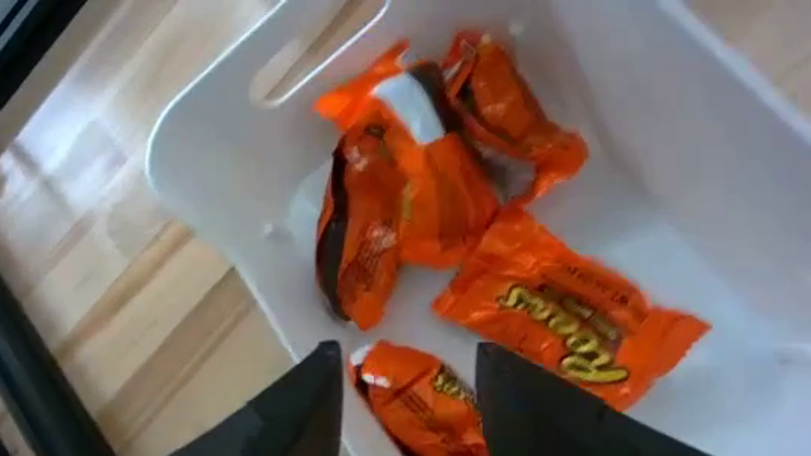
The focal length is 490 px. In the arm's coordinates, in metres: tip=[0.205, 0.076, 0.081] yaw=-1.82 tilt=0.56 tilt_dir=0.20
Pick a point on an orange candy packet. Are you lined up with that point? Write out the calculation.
Orange candy packet: pixel (534, 296)
Spot straight below the gripper: (449, 358)
Offset right in the picture: about 0.031 m
Offset up in the picture: about 0.020 m
Picture right, in the arm's axes = (cos(yaw), sin(yaw)) = (cos(-1.82), sin(-1.82)) = (-0.247, -0.969)
Picture up, in the arm's axes = (-sin(yaw), cos(yaw)) = (0.969, -0.247)
Move = offset right * picture right + offset up * picture up = 0.031 * (-0.247, -0.969) + 0.020 * (0.969, -0.247) = (0.012, -0.035) m
Goal = tip + move = (0.205, 0.076) + (0.012, -0.035) = (0.217, 0.041) m
Distance to move = sqrt(0.012^2 + (-0.035)^2) = 0.037 m
Lined up (within 0.02 m)? 0.037 >= 0.02, so no
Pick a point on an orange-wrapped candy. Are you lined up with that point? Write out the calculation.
Orange-wrapped candy: pixel (510, 129)
Spot straight below the gripper: (449, 358)
Offset right in the picture: about 0.026 m
Offset up in the picture: about 0.083 m
Picture right, in the arm's axes = (cos(yaw), sin(yaw)) = (cos(-1.82), sin(-1.82)) = (-0.247, -0.969)
Picture up, in the arm's axes = (-sin(yaw), cos(yaw)) = (0.969, -0.247)
Move = offset right * picture right + offset up * picture up = 0.026 * (-0.247, -0.969) + 0.083 * (0.969, -0.247) = (0.074, -0.046) m
Goal = tip + move = (0.205, 0.076) + (0.074, -0.046) = (0.279, 0.030) m
Distance to move = sqrt(0.074^2 + (-0.046)^2) = 0.087 m
Lined up (within 0.02 m)? 0.087 >= 0.02, so no
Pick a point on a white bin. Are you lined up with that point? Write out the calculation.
White bin: pixel (702, 202)
Spot straight below the gripper: (449, 358)
Offset right in the picture: about 0.085 m
Offset up in the picture: about 0.048 m
Picture right, in the arm's axes = (cos(yaw), sin(yaw)) = (cos(-1.82), sin(-1.82)) = (-0.247, -0.969)
Picture up, in the arm's axes = (-sin(yaw), cos(yaw)) = (0.969, -0.247)
Move = offset right * picture right + offset up * picture up = 0.085 * (-0.247, -0.969) + 0.048 * (0.969, -0.247) = (0.026, -0.094) m
Goal = tip + move = (0.205, 0.076) + (0.026, -0.094) = (0.231, -0.018) m
Distance to move = sqrt(0.026^2 + (-0.094)^2) = 0.098 m
Lined up (within 0.02 m)? 0.098 >= 0.02, so no
